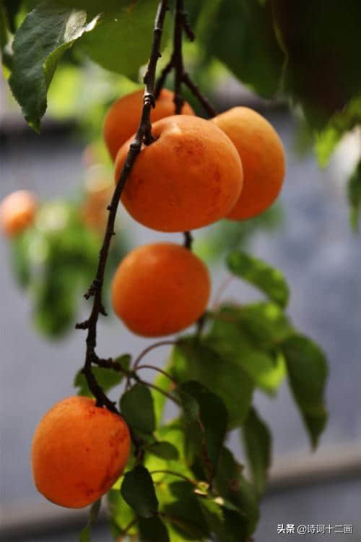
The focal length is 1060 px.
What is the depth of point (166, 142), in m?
0.400
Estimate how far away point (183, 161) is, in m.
0.399
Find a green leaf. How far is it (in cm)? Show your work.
Location: (307, 381)
Edge pixels: (298, 335), (315, 445)
Size in the image = sqrt((315 - 298)^2 + (445 - 335)^2) = 111 px
Real size: about 5.7 cm
Distance from the camera = focal length * real size / size in the image = 1060 * 5.7 / 111 = 54.4 cm
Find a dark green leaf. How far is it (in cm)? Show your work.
Location: (41, 54)
Edge pixels: (24, 115), (58, 5)
Size in the image = sqrt((58 - 24)^2 + (115 - 5)^2) = 115 px
Real size: about 4.3 cm
Distance from the camera = focal length * real size / size in the image = 1060 * 4.3 / 115 = 39.6 cm
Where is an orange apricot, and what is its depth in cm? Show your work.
Location: (181, 175)
Edge pixels: (128, 210), (232, 144)
Size in the image = sqrt((232 - 128)^2 + (210 - 144)^2) = 123 px
Real size: about 4.7 cm
Distance from the camera = focal length * real size / size in the image = 1060 * 4.7 / 123 = 40.5 cm
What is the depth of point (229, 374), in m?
0.516
